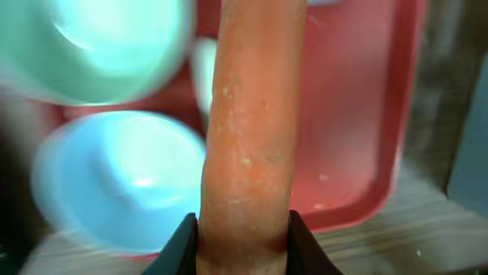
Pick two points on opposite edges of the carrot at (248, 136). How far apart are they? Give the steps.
Actual span ~ 2.9 cm
Opposite edges: (208, 133), (296, 141)
Apparent span = sqrt((296 - 208)**2 + (141 - 133)**2) = 88 px
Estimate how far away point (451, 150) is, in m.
0.26
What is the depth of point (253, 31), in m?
0.07
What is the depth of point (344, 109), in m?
0.22
